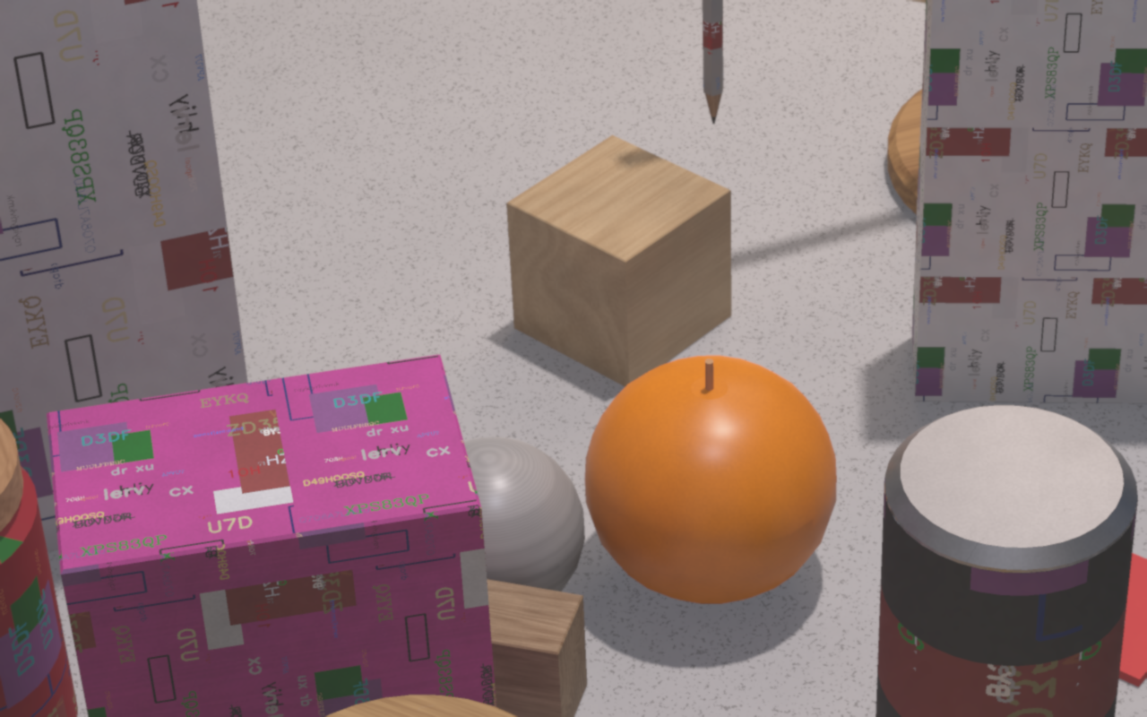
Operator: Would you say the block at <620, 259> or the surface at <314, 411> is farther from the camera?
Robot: The block at <620, 259>.
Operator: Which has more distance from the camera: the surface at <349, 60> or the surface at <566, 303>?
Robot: The surface at <349, 60>.
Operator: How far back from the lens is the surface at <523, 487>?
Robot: 876mm.
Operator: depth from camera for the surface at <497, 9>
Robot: 1200mm.
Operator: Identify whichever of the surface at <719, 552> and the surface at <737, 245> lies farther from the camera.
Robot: The surface at <737, 245>.
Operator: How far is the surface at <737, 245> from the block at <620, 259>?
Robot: 106mm.
